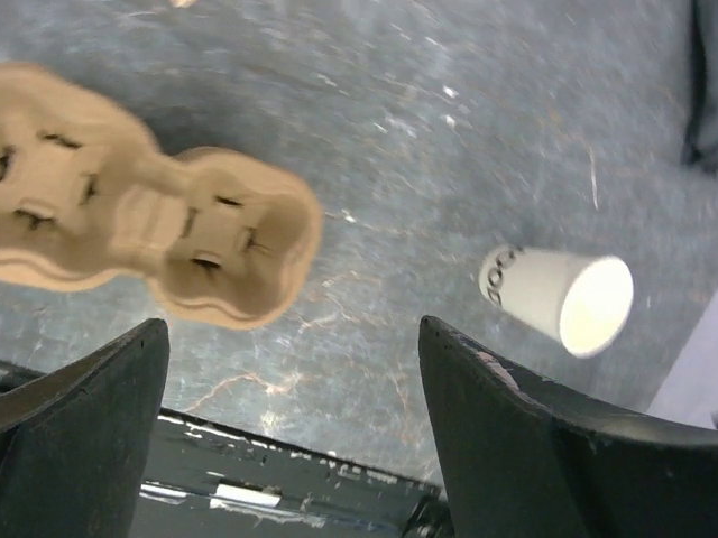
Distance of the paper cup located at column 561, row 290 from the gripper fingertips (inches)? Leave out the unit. 13.3
